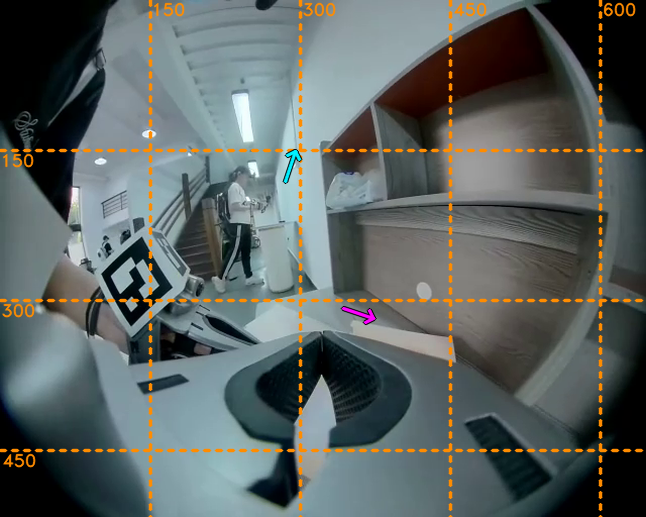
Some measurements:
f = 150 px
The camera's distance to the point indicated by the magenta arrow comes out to 44.9 cm.
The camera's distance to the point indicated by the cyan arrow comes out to 142.7 cm.
